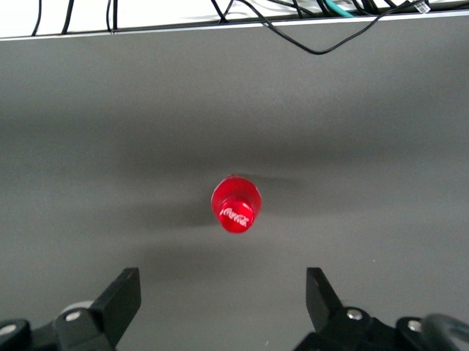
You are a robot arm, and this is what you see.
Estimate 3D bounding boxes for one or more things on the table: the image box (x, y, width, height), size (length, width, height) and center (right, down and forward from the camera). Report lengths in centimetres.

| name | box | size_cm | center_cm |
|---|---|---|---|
| red coca-cola bottle | [211, 175, 51, 59] | [4.1, 3.9, 18.3] | [0.1, 2.0, 30.3] |

